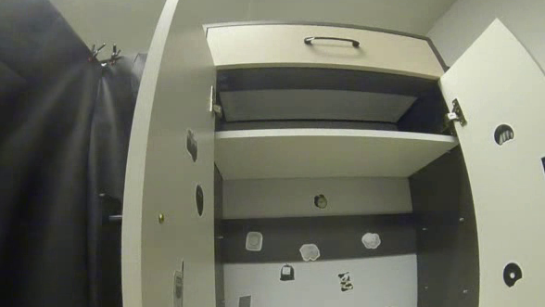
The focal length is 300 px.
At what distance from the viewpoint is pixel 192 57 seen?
0.350 m

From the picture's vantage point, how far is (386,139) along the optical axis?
20.95 inches

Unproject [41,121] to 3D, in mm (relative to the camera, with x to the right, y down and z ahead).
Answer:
(-572, -136, 587)

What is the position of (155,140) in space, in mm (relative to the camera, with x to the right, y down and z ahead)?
(-86, -14, 209)

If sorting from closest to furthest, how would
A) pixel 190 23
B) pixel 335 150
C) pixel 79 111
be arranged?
pixel 190 23 < pixel 335 150 < pixel 79 111

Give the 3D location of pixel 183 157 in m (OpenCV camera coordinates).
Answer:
(-0.087, 0.002, 0.283)

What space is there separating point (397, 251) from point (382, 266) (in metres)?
0.059

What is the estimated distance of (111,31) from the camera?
1094 mm

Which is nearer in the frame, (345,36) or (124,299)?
(124,299)

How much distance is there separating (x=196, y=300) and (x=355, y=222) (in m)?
0.507

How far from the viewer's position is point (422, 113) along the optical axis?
25.71 inches

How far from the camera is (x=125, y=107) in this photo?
0.896 meters

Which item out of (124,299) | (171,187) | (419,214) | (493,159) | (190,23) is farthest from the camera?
(419,214)

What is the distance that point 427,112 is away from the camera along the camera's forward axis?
630 mm

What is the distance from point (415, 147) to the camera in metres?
0.559

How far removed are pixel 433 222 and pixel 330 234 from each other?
253mm

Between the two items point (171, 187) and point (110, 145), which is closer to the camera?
point (171, 187)

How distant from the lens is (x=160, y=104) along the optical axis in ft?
0.746

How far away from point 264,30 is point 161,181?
0.539m

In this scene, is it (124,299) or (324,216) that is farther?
(324,216)

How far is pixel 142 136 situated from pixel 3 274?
21.09 inches

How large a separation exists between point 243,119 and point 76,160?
48.8 centimetres

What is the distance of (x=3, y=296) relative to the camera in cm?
33.2
